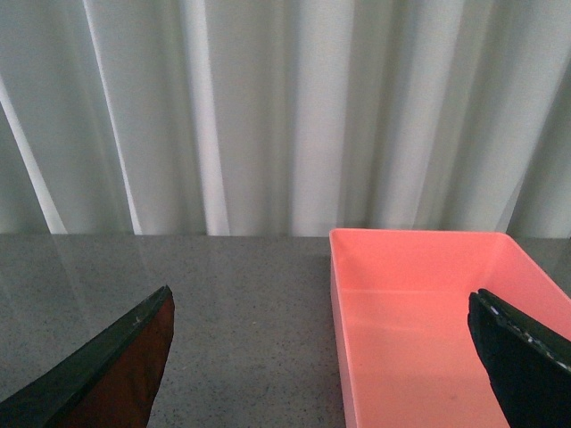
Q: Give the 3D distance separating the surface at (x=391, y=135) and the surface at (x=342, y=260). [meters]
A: ~0.240 m.
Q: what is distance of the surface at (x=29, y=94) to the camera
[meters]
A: ~0.548 m.
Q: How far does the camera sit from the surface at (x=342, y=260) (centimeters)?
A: ~52.2 cm.
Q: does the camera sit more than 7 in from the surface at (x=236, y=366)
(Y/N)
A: Y.
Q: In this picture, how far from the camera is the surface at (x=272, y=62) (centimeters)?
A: ~55.4 cm.
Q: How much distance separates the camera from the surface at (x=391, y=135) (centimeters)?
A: ~60.5 cm.
